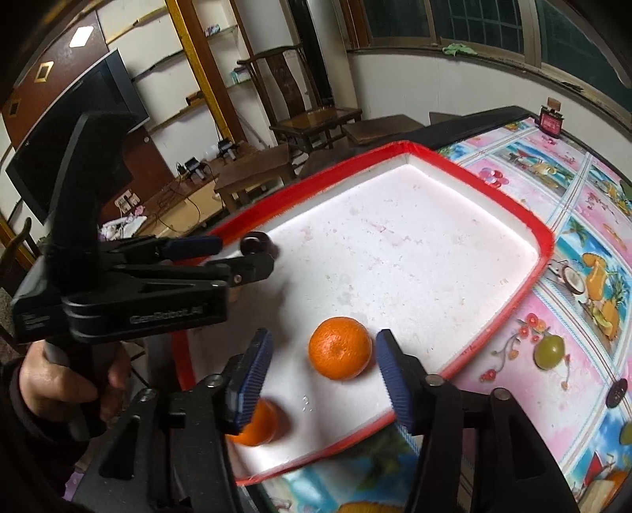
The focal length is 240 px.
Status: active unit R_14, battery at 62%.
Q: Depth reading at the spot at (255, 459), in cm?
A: roughly 11.7 centimetres
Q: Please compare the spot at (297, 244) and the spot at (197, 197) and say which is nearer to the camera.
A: the spot at (297, 244)
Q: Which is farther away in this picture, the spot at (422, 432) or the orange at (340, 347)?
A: the orange at (340, 347)
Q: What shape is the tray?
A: The tray is a rectangle with rounded corners.
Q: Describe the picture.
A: A hand-held gripper is over a white tray with a red rim holding two orange fruits, on a table with a colourful fruit-patterned cover, with a wooden chair, stools and a television in the background.
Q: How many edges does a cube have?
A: A cube has twelve edges.
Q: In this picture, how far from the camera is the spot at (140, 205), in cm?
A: roughly 151.2 centimetres
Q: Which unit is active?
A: Unit R_14.
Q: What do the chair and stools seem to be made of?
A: They seem to be made of dark wood.
